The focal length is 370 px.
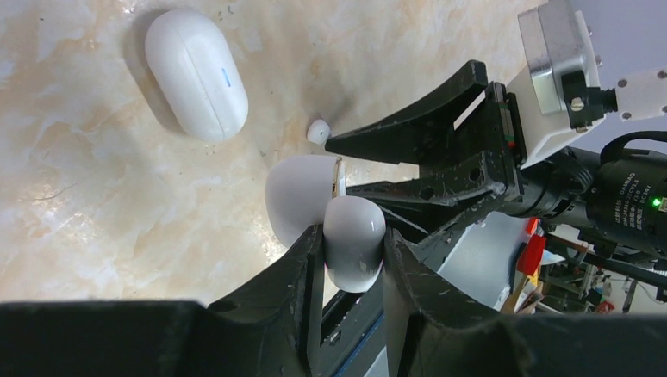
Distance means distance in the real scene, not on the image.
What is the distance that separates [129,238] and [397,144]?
18.2 cm

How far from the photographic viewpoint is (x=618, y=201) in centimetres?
20.4

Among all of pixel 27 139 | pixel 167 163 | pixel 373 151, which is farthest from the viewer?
pixel 373 151

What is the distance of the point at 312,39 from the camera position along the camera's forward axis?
256 millimetres

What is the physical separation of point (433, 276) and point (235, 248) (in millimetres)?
191

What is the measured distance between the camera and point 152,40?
17.1 cm

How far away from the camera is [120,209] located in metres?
0.196

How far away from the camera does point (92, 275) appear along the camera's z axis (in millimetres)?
195

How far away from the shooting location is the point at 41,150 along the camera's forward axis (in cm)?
16.6

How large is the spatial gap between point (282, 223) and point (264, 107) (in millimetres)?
121

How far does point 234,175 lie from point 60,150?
3.64 inches

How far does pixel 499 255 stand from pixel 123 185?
0.768 metres

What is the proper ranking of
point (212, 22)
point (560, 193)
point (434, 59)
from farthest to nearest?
point (434, 59) → point (560, 193) → point (212, 22)

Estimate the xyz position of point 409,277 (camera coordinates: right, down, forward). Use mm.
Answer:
(19, 22, 92)

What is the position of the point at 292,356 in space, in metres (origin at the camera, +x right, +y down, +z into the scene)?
(-0.008, 0.033, 0.072)

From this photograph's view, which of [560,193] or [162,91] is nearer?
[162,91]

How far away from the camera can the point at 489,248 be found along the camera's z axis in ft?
2.356

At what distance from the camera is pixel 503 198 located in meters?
0.202

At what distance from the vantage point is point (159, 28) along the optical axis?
170 millimetres

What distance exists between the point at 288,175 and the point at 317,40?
6.03 inches

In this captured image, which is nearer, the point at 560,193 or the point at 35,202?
the point at 35,202

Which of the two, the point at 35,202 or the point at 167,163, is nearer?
the point at 35,202

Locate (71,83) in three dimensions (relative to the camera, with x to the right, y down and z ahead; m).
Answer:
(-0.114, -0.046, 0.166)
